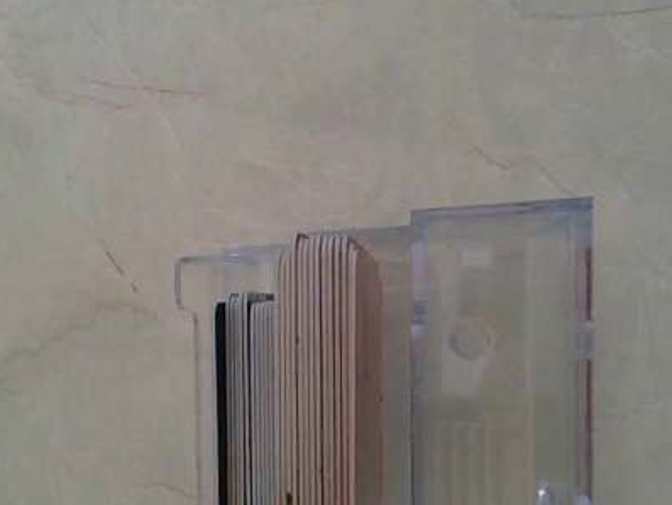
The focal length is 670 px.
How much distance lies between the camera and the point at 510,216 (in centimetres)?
18.5

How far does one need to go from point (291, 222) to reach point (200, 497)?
91 mm

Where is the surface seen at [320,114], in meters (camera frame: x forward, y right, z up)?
(0.201, -0.005, 0.041)

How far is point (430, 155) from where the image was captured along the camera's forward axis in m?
0.192

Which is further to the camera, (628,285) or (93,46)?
(93,46)

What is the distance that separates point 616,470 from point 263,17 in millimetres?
163

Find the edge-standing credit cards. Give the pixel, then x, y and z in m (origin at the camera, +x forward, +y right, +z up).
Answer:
(319, 392), at (0.093, -0.002, -0.020)

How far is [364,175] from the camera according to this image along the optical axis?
0.196m

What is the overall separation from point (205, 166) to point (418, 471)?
0.112 meters

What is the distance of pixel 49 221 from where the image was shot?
22.5 cm

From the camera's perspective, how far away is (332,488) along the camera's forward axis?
3.59 inches

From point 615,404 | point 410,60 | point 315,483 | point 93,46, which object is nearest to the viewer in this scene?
point 315,483

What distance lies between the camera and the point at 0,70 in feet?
0.766

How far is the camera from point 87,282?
0.719 feet

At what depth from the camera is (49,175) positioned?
0.226m

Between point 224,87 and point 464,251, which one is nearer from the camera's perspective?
point 464,251

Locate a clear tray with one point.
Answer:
[496, 360]

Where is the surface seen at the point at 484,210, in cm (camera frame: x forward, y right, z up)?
(18.7, 4.0, 1.1)

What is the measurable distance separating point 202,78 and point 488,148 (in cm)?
9.1
